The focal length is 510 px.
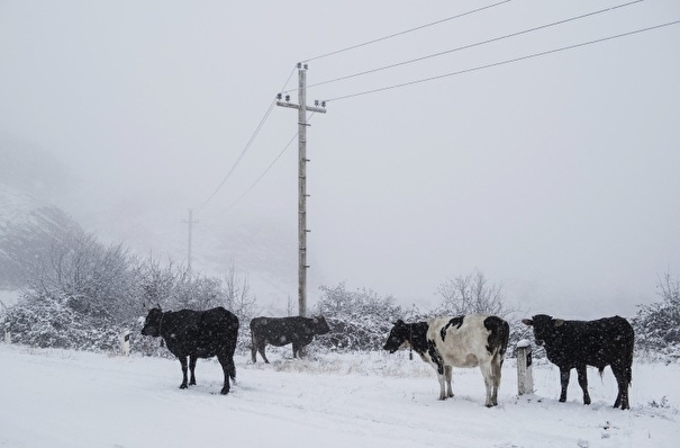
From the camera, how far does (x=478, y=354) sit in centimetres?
899

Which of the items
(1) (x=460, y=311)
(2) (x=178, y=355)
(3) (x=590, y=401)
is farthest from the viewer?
(1) (x=460, y=311)

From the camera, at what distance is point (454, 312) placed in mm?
23875

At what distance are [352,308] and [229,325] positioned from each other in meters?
14.7

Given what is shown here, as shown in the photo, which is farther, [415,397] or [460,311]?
[460,311]

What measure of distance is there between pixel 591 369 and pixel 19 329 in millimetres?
24227

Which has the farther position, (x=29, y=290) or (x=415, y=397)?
(x=29, y=290)

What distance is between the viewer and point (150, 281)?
24781 mm

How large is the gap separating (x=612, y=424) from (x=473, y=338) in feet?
8.26

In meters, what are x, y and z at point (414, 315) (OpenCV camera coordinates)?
(3.38, 4.18, 23.05)

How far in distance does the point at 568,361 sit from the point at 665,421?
181cm

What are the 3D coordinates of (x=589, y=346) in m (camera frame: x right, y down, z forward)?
(4.38, 2.14, 8.87)

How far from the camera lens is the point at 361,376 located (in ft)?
41.7

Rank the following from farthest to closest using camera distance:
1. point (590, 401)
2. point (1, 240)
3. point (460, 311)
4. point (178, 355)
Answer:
point (1, 240)
point (460, 311)
point (178, 355)
point (590, 401)

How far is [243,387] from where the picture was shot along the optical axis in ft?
34.9

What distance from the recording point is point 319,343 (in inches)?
901

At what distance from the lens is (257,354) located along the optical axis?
67.8 feet

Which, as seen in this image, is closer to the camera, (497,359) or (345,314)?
(497,359)

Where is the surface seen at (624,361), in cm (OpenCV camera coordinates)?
(479, 232, 852)

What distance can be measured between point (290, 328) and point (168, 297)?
921 centimetres

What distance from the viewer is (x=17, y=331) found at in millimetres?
23906

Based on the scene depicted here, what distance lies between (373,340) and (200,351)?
43.6ft

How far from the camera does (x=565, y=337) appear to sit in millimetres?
9133
